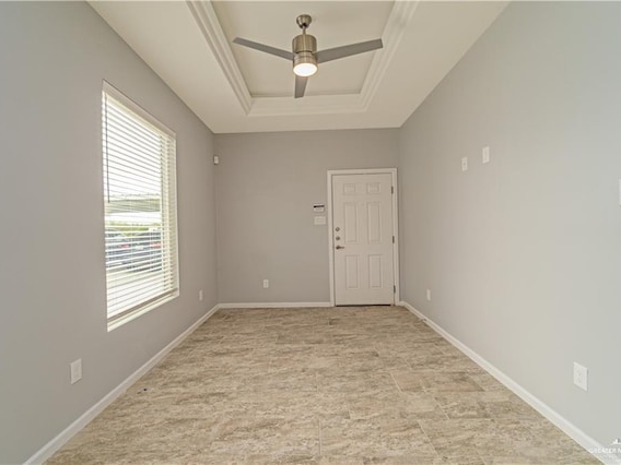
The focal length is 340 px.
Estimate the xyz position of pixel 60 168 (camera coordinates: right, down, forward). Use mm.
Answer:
(-1405, -360, 1884)

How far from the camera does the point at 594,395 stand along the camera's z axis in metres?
1.75

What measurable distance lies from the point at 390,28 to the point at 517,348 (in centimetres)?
254

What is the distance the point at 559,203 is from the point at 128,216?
2947mm

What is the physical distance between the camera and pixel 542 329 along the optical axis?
6.96 feet

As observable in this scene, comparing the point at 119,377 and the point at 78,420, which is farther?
the point at 119,377

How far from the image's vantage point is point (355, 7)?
2594mm

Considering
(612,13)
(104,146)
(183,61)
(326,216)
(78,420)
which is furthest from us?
(326,216)

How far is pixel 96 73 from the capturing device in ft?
7.33

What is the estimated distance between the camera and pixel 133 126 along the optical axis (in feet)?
9.14

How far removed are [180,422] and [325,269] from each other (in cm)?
328

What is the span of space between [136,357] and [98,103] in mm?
1903

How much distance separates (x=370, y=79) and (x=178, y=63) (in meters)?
1.91

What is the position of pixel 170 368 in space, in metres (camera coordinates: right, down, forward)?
(-1.20, 1.16, 2.88)

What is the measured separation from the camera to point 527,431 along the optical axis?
1933 mm

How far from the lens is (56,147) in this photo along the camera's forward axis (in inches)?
72.9

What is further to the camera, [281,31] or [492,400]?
[281,31]

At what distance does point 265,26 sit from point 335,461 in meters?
3.09

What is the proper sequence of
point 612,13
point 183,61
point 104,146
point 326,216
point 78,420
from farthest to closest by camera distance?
point 326,216 → point 183,61 → point 104,146 → point 78,420 → point 612,13

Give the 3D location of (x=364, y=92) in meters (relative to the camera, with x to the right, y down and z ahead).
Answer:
(0.63, -1.64, 4.00)

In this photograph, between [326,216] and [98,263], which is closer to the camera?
[98,263]

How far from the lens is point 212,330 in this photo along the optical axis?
4.02m

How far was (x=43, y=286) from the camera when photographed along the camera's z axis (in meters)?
1.75
